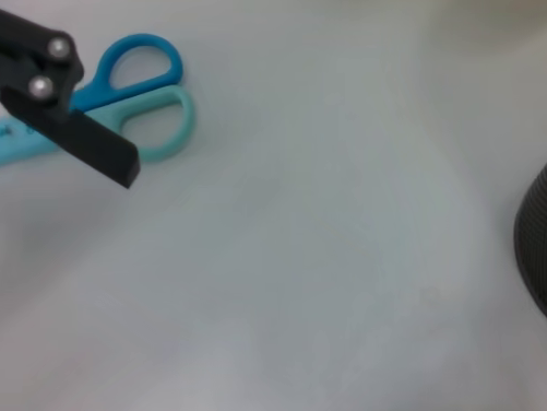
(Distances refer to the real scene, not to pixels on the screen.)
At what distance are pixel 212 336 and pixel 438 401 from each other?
0.080 meters

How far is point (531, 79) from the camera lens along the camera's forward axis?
0.816 ft

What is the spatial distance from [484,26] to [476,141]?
4.9 centimetres

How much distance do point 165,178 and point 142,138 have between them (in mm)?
19

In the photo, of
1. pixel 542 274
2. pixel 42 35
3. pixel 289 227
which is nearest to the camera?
pixel 42 35

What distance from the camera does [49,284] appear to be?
252 mm

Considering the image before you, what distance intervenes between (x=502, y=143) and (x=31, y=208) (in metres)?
0.181

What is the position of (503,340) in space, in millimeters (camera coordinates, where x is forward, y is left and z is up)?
(221, -78, -46)

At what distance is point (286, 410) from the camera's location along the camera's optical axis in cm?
22.5

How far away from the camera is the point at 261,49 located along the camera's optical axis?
27.0cm

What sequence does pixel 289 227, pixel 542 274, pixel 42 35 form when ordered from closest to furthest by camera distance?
pixel 42 35
pixel 542 274
pixel 289 227

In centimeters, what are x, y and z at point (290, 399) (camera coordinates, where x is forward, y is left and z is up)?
(22.6, -0.6, -6.6)

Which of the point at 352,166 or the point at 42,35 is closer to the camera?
the point at 42,35

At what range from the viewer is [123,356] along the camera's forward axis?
0.783 ft

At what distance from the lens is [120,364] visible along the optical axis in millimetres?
238

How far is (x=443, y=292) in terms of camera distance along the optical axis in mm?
229

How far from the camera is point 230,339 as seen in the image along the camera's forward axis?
235 mm

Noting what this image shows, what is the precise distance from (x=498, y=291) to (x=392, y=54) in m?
0.101

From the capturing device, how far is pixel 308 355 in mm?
229

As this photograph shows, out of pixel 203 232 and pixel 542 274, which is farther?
pixel 203 232

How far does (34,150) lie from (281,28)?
4.28 inches

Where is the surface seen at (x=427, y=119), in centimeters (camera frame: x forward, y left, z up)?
(25.0, -5.9, 3.3)

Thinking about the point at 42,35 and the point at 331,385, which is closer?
the point at 42,35
